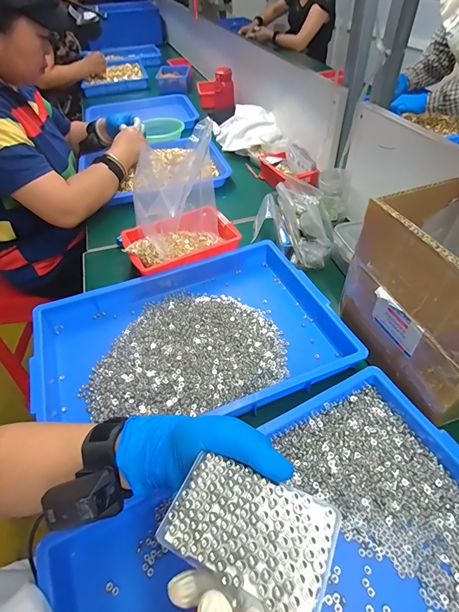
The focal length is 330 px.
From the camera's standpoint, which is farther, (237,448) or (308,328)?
(308,328)

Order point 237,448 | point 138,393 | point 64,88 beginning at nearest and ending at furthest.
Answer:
point 237,448
point 138,393
point 64,88

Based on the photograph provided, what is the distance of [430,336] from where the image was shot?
35.1 cm

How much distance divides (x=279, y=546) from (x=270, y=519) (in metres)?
0.014

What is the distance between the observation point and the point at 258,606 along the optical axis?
166 mm

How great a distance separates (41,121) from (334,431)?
3.126ft

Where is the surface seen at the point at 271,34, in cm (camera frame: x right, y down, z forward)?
(25.3, -164.3, 198.4)

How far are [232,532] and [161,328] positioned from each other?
36.5 centimetres

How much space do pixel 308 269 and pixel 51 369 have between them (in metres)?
0.464

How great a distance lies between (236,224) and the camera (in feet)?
2.446

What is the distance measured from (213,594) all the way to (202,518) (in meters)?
0.037

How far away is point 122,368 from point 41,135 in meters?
0.632

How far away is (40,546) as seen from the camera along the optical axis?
310 millimetres

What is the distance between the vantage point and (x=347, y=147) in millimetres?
666

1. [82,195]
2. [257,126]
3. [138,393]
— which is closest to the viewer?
[138,393]

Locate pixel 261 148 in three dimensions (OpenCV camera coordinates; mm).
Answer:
(88, -431, 901)

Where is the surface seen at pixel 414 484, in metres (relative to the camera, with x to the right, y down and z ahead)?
(0.205, 0.198, 0.364)

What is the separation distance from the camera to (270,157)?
84.0cm

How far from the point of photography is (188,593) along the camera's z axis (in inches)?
7.30

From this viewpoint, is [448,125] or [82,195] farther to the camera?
[448,125]

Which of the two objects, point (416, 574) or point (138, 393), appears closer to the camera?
point (416, 574)

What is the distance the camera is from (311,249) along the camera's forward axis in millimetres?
612

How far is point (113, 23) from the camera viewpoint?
199.9cm
